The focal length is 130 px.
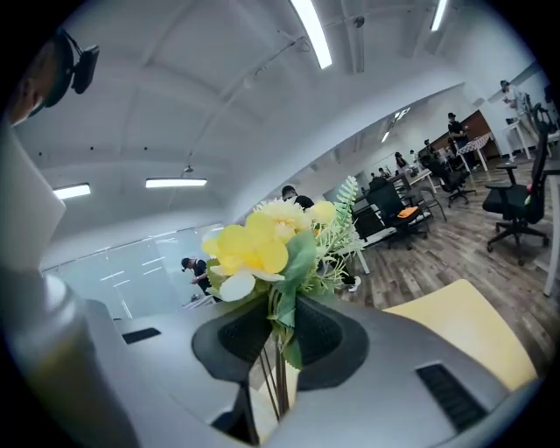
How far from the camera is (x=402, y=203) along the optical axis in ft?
6.156

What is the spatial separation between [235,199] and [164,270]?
2838mm

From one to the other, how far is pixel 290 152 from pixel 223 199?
2797 mm

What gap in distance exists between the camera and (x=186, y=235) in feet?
10.232

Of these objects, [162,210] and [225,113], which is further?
[162,210]

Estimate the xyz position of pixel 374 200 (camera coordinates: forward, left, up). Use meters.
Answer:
(2.098, -1.655, 0.459)

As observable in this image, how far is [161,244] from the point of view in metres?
2.522

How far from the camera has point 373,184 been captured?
7.042 feet

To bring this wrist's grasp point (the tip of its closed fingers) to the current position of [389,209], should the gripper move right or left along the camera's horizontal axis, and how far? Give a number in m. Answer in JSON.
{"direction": "right", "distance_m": 1.908}

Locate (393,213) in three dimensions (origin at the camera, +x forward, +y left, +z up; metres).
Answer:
(1.934, -1.953, 0.217)

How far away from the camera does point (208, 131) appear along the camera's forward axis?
2435 millimetres

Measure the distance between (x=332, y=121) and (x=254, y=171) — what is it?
2455 mm

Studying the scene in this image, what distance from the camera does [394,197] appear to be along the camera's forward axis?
76.29 inches

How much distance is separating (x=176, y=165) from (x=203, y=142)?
90.6 cm

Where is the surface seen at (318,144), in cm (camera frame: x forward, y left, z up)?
(278.5, -86.6, 191.8)

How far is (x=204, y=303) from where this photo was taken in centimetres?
190.4

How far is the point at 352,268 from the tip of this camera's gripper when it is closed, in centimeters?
254.3

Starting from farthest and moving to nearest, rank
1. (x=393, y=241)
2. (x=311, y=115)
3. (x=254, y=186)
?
(x=254, y=186), (x=311, y=115), (x=393, y=241)

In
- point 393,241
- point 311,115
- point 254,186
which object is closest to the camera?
point 393,241

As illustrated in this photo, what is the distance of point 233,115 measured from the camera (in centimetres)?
238.1

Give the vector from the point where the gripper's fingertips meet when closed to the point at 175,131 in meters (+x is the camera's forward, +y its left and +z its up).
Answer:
(1.833, 2.178, 1.993)

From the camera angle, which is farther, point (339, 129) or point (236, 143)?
point (236, 143)

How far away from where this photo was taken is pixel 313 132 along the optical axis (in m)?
2.784

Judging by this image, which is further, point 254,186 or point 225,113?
point 254,186

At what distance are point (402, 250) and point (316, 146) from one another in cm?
278.1

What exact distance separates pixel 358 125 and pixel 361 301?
338.8 cm

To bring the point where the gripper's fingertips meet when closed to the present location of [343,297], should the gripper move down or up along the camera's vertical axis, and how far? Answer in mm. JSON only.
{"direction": "down", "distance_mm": 921}
